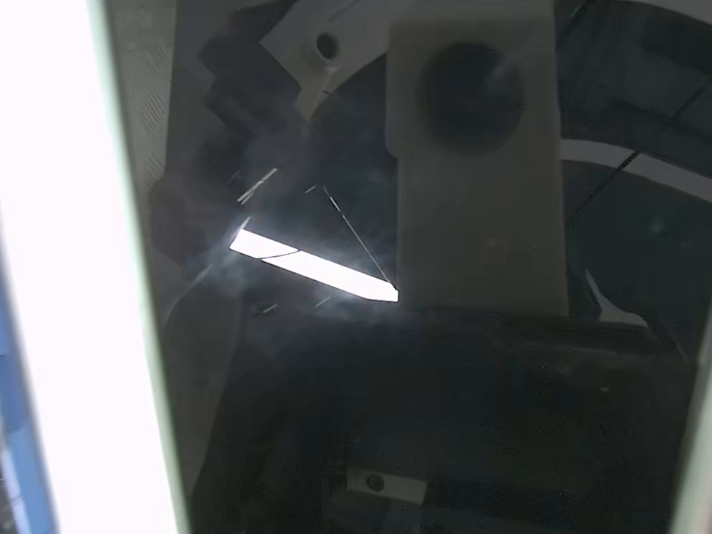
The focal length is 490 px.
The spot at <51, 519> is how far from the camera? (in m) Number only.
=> 0.130
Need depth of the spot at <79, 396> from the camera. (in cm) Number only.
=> 12.4
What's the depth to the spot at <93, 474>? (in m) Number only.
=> 0.127
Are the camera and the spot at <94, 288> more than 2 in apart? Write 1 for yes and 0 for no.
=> 1
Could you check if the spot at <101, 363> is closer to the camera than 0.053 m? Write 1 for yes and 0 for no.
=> 0
